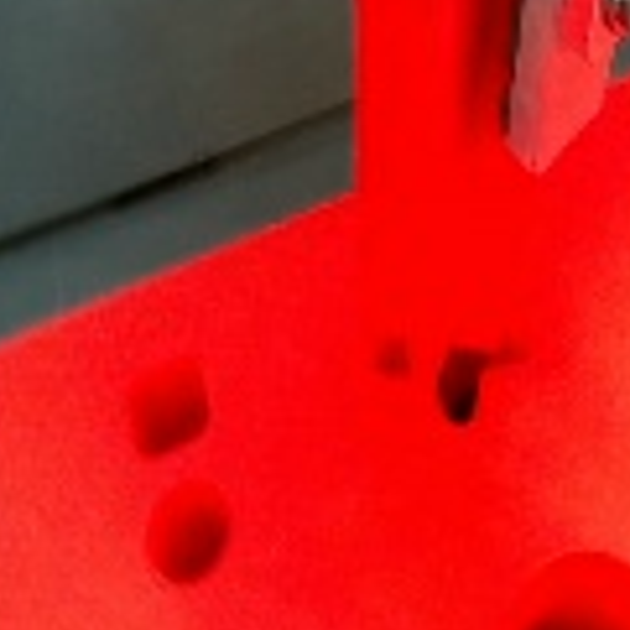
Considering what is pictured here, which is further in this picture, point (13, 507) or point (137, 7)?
point (137, 7)

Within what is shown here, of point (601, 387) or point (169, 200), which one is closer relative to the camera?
point (601, 387)

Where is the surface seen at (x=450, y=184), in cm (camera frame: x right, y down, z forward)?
(2.4, -1.7, 14.2)

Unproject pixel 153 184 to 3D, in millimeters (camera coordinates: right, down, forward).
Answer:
(-57, -35, 298)

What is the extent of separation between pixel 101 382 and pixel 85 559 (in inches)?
1.33

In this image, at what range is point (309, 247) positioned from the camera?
21.7 cm

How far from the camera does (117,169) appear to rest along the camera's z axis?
0.293 metres

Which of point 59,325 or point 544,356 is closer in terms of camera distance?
point 544,356

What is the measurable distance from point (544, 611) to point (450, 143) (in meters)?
0.093

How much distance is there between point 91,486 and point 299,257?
6.5cm

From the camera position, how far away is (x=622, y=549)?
17.1cm

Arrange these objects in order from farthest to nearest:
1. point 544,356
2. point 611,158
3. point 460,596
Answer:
point 611,158, point 544,356, point 460,596

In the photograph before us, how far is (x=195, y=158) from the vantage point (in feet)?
0.971

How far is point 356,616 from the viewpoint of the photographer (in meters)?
0.174

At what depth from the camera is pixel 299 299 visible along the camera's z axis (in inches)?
8.29

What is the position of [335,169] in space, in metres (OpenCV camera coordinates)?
(0.008, -0.040, 0.295)

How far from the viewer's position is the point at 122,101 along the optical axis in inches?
11.40

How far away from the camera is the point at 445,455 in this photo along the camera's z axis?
0.611 ft

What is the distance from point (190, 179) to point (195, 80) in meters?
0.027

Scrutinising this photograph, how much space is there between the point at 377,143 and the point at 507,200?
0.027m

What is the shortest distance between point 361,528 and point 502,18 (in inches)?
3.63

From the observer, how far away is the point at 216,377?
204 mm

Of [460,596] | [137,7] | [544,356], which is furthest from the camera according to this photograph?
[137,7]
